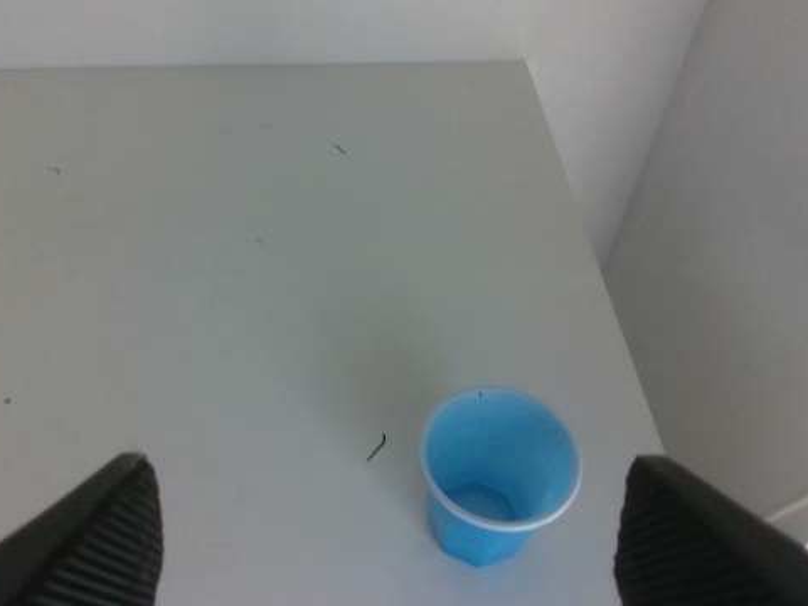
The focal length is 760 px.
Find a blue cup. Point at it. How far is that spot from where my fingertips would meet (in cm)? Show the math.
Where the fingertips would meet: at (389, 512), depth: about 11.9 cm
Blue cup: at (500, 463), depth: about 38.3 cm
Ahead = object depth - fingertip depth = 38.3 - 11.9 = 26.4 cm
Right of the fingertips: about 7.2 cm
Down from the fingertips: about 4.7 cm
Distance = sqrt(ahead^2 + right^2 + down^2) = sqrt(26.4^2 + 7.2^2 + 4.7^2) = 27.8 cm
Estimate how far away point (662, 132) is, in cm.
74.1
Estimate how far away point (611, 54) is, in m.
0.674
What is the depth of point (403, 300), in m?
0.487
